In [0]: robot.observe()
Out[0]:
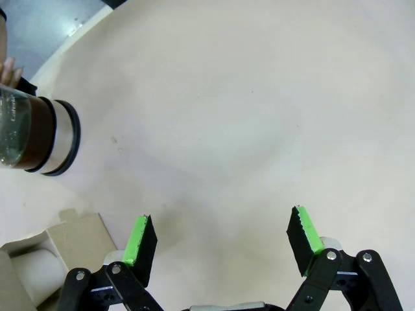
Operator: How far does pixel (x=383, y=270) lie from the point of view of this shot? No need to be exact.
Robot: ~7 centimeters
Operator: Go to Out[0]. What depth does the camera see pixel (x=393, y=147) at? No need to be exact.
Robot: ~21 centimeters
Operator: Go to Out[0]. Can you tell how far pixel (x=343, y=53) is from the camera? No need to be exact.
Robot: ~22 centimeters
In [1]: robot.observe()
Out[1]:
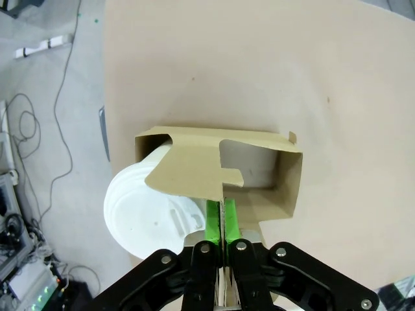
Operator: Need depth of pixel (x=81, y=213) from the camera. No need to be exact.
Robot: ~134 centimeters
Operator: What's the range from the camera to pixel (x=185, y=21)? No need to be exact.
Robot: ~29 centimeters
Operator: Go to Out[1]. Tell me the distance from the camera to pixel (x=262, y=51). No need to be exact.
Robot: ~29 centimeters
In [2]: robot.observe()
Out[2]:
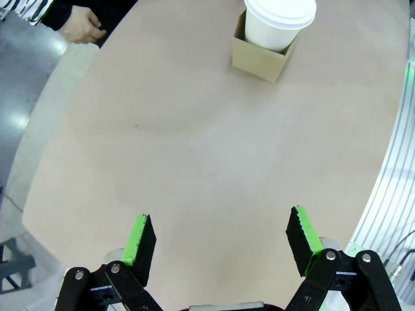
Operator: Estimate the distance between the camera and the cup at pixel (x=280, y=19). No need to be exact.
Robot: ~22 centimeters
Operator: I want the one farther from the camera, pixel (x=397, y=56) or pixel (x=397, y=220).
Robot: Pixel (x=397, y=220)
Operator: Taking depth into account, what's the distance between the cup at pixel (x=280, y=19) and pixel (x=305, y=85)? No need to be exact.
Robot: ~19 centimeters
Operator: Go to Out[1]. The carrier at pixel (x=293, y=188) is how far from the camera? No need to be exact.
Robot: ~28 centimeters
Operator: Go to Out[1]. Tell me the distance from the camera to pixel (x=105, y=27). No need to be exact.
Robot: ~29 centimeters
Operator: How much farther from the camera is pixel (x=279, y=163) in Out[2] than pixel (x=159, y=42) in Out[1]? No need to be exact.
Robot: 8 centimeters
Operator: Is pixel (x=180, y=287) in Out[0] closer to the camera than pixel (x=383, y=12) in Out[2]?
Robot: Yes
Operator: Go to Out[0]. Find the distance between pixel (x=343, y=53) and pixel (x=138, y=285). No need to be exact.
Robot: ~29 centimeters
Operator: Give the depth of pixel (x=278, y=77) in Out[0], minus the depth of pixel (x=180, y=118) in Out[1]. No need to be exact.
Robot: -9 centimeters
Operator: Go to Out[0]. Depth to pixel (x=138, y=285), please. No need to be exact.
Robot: ~8 centimeters
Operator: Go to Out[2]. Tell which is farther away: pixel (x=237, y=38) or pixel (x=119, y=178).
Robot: Pixel (x=119, y=178)
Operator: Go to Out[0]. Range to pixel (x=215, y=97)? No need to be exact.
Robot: ~24 centimeters
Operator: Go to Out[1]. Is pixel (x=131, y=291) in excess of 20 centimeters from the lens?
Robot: No
